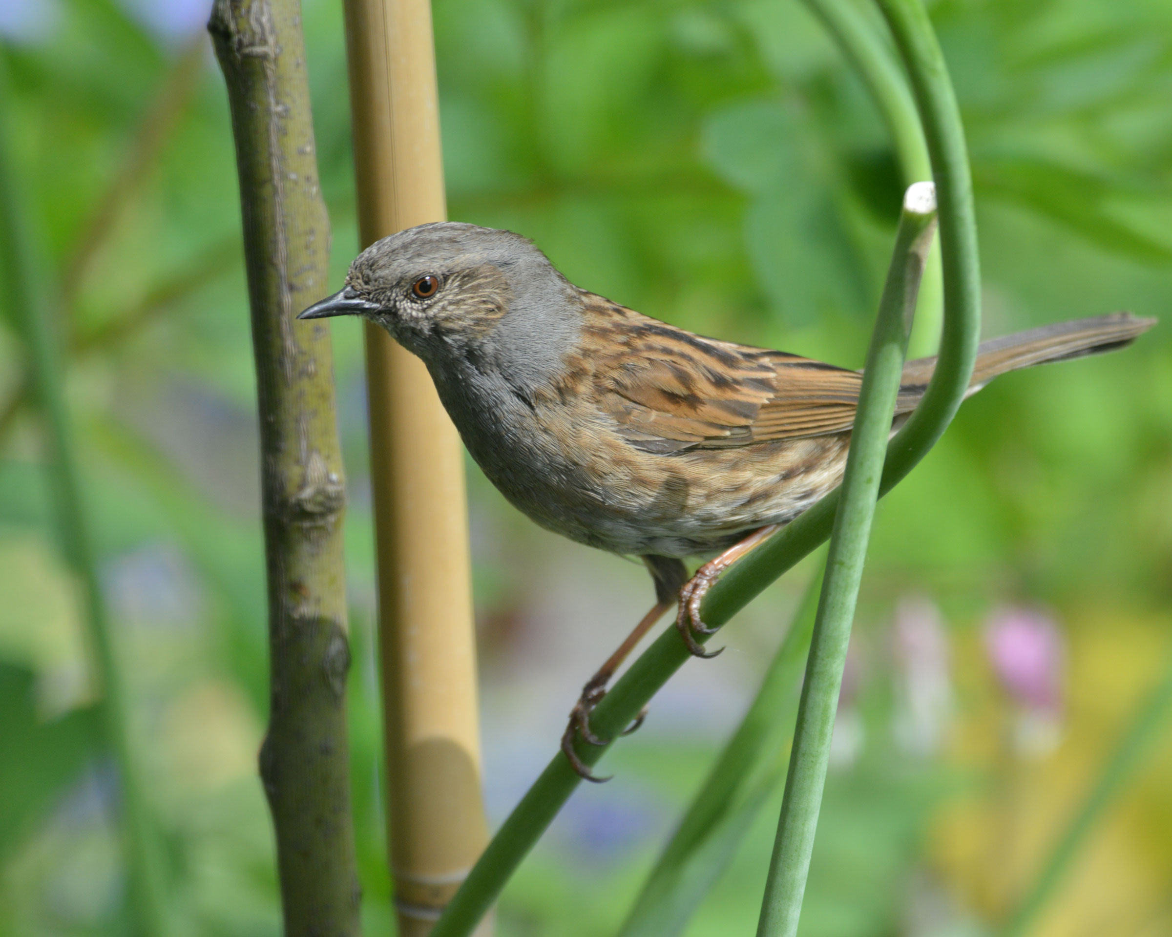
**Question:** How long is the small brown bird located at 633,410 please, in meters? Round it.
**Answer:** 0.14 meters or so.

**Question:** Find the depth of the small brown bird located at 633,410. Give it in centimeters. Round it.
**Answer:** Somewhere near 29 centimeters.

